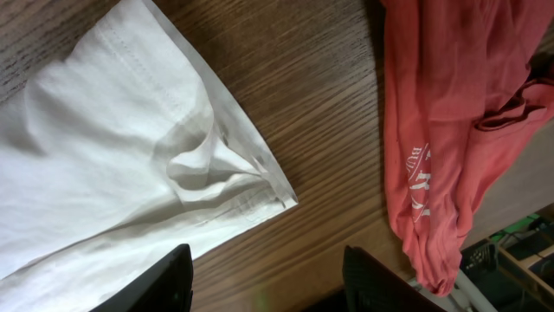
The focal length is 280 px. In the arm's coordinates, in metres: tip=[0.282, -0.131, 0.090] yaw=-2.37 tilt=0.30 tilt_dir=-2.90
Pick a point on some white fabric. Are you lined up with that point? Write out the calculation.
White fabric: at (141, 172)
Spot straight below the gripper: (234, 127)
Gap right in the image: about -0.062 m
Gap up in the image: about -0.026 m
Image right, in the arm's axes = (cos(yaw), sin(yaw)) = (cos(-2.37), sin(-2.37)) = (-0.717, -0.697)
Image up, in the arm's axes = (-sin(yaw), cos(yaw)) = (0.697, -0.717)
Move = gap right * image right + gap up * image up = -0.062 * (-0.717, -0.697) + (-0.026) * (0.697, -0.717) = (0.026, 0.062) m
Target = tip + move = (0.282, -0.131) + (0.026, 0.062) = (0.308, -0.069) m
Length of the move = sqrt(0.026^2 + 0.062^2) = 0.067 m
Lined up (within 0.02 m)? 0.067 >= 0.02, so no
